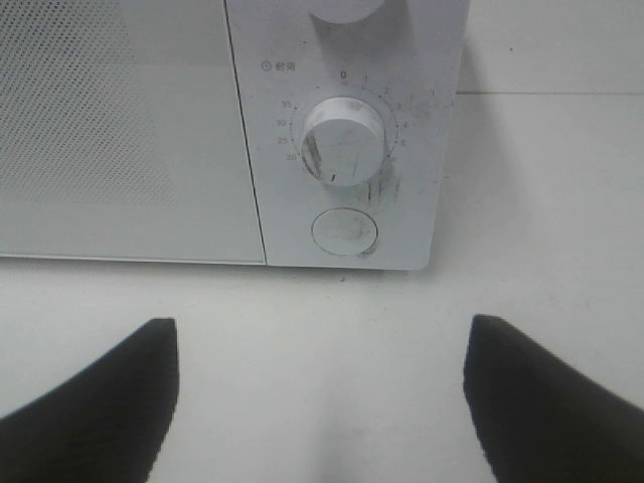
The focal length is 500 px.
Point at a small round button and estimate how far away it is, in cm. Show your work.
Position in the image: (345, 231)
Edge pixels: (312, 232), (377, 232)
Size in the image = 377 - 312 = 65 px
Actual size ≈ 3.5 cm
Distance from the camera = focal length * actual size / size in the image = 500 * 3.5 / 65 = 26.9 cm
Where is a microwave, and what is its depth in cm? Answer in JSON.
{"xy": [197, 131], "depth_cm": 23.7}
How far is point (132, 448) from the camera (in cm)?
9.4
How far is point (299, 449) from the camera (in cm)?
23.2
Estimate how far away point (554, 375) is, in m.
0.089
